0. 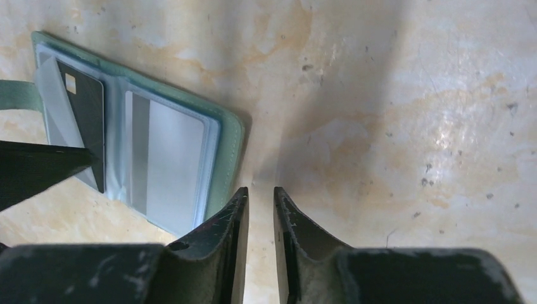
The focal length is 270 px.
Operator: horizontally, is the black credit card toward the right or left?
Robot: left
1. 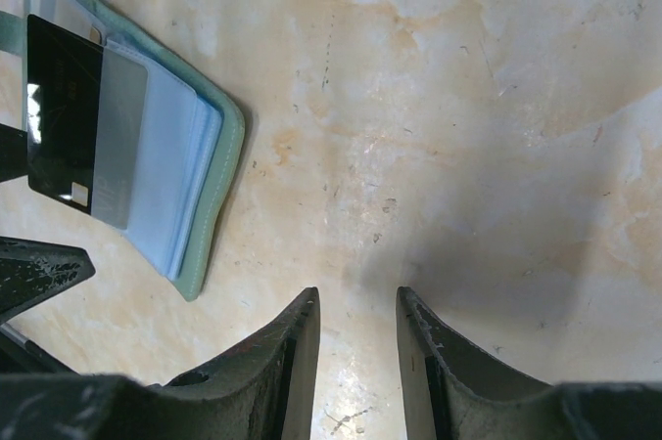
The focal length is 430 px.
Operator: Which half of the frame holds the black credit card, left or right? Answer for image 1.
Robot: left
